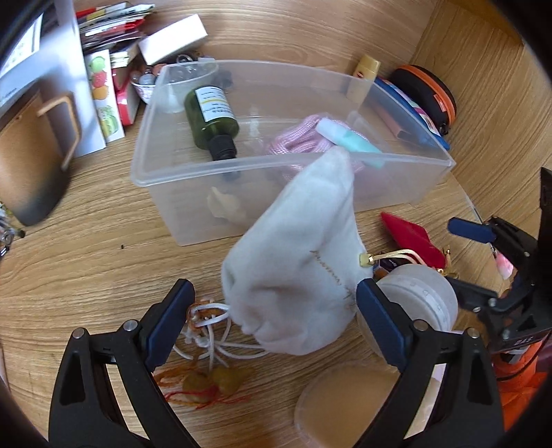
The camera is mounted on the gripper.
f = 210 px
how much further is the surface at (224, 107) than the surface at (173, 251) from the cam 2.5 cm
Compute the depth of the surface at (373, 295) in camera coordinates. 9.0 cm
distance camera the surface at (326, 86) 21.5 cm
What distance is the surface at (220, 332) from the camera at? 11.3 cm
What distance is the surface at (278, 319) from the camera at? 8.0 cm
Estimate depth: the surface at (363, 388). 10.5 cm
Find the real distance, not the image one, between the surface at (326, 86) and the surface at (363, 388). 30.4 cm
